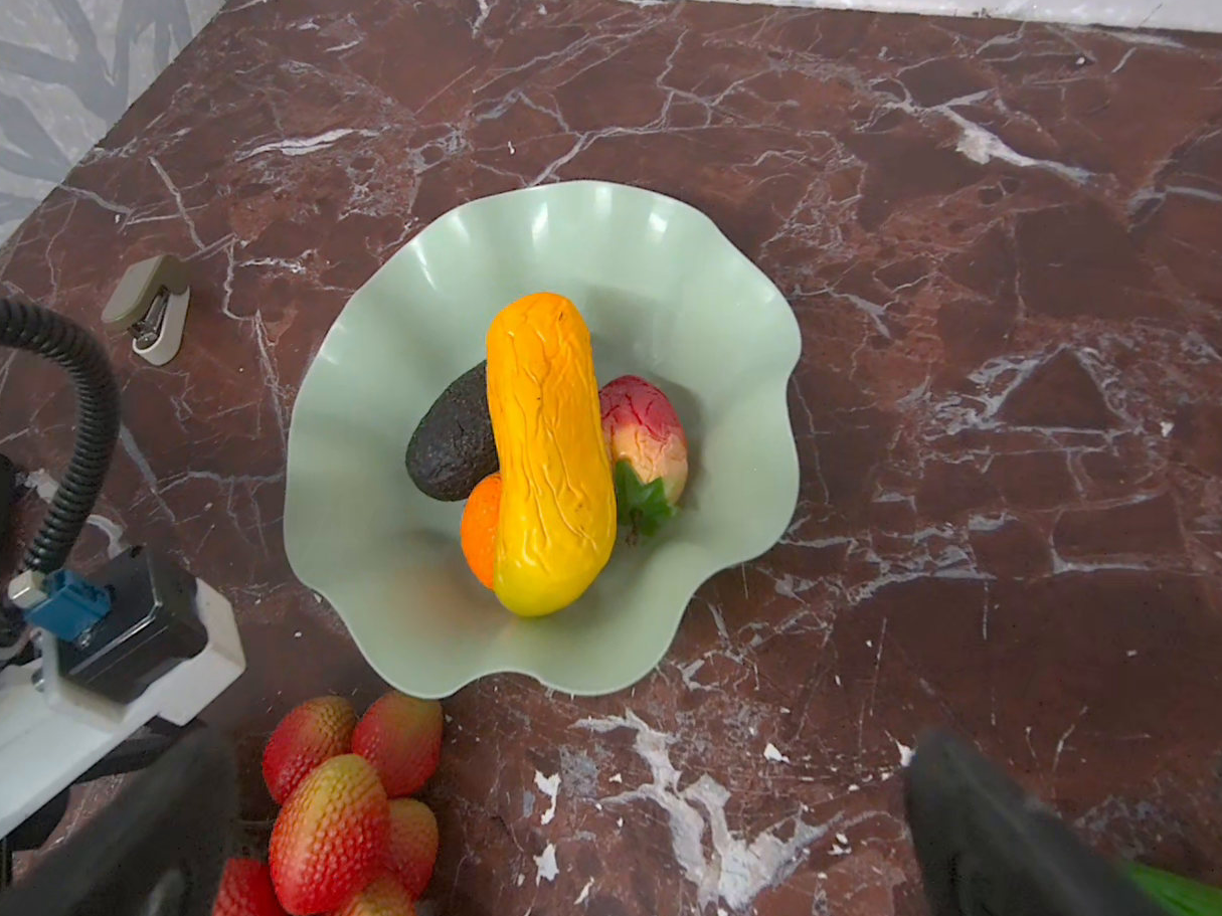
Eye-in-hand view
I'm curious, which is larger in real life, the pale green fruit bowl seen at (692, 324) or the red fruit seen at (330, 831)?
The pale green fruit bowl.
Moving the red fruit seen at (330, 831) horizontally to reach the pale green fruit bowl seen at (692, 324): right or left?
Right.
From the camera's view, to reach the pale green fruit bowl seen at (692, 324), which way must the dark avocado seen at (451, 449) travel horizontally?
Right.
